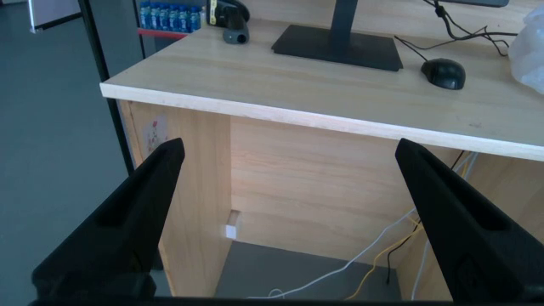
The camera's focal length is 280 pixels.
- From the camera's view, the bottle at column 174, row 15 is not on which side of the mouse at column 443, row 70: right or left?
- right
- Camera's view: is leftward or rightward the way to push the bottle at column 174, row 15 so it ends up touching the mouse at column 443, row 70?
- rightward
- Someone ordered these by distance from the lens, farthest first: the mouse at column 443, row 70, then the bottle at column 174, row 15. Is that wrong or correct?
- wrong
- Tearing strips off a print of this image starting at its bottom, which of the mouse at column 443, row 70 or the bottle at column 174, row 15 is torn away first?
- the mouse
